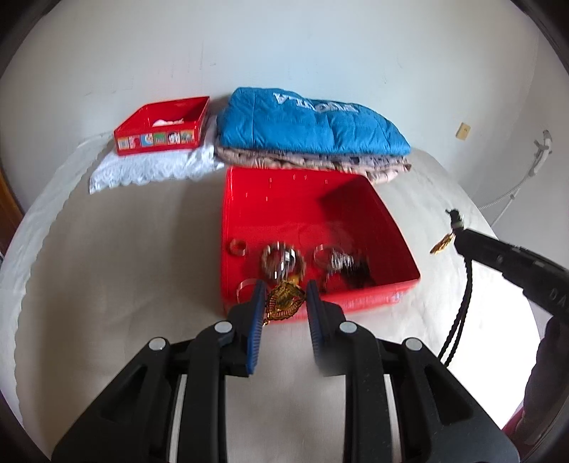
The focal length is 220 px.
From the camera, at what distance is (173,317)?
0.23 metres

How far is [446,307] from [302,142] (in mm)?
427

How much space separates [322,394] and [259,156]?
17.22 inches

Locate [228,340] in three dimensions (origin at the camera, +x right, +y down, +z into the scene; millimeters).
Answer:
(-21, 40, 74)

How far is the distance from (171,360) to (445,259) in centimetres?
48.3

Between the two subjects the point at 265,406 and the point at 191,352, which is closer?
the point at 191,352

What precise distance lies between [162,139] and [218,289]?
37.3cm

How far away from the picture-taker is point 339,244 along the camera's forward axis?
0.35 m

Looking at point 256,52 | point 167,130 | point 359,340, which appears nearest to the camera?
point 359,340

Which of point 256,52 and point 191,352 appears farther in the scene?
point 256,52

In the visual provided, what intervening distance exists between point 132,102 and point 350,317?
82.9 cm

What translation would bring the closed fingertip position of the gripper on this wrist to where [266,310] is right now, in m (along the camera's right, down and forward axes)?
(-0.011, 0.008, -0.012)

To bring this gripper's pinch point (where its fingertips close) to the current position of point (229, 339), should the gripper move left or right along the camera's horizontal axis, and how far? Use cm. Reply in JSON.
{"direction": "left", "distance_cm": 2.1}

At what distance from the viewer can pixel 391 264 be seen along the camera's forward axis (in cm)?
30.7

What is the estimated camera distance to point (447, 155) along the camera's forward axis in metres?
0.84

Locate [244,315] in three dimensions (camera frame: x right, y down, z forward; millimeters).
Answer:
(-19, 37, 95)

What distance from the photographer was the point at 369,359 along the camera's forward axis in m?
0.06

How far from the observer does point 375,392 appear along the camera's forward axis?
0.154 feet

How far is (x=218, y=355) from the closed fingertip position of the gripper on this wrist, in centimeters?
7.0

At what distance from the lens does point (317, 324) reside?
84 millimetres

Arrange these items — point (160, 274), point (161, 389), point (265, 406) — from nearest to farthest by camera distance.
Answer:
point (161, 389), point (265, 406), point (160, 274)

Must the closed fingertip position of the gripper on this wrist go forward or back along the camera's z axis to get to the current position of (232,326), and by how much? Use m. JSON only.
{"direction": "back", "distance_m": 0.051}

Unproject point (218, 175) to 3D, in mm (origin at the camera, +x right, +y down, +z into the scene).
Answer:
(-137, -120, 421)

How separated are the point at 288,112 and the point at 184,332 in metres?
0.46

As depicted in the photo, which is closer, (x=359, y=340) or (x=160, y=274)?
(x=359, y=340)

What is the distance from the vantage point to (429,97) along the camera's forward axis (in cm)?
61.0

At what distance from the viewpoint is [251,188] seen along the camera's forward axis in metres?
0.37
